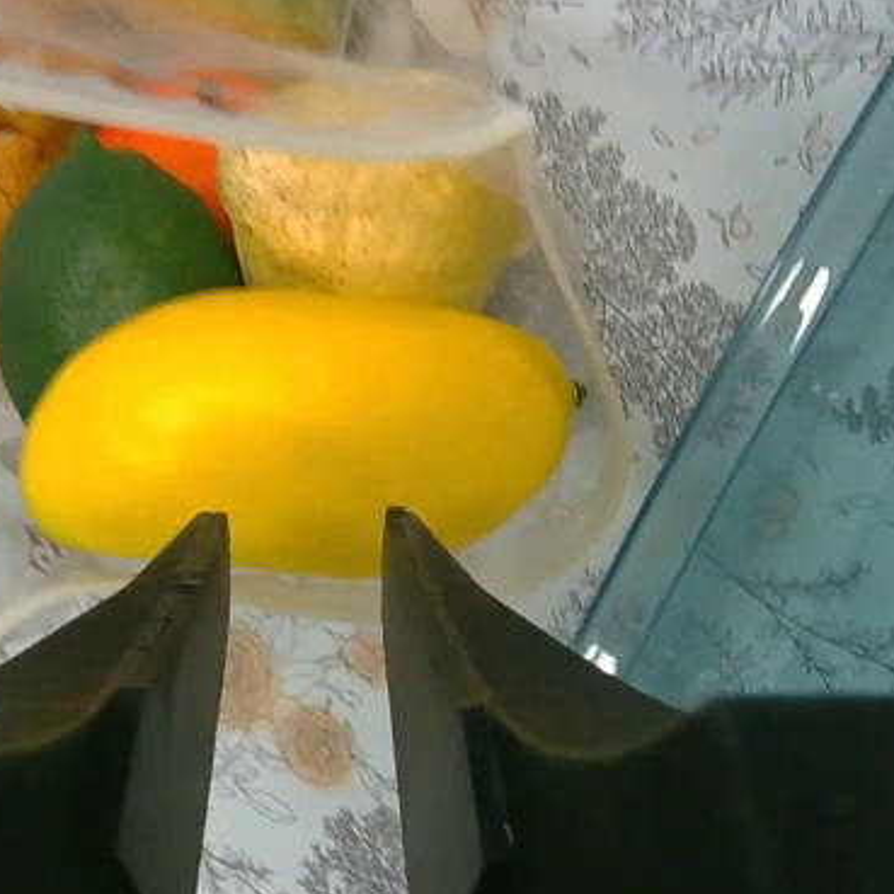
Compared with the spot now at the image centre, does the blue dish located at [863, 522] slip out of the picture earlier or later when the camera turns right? Later
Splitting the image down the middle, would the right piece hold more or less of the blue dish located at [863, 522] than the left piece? More
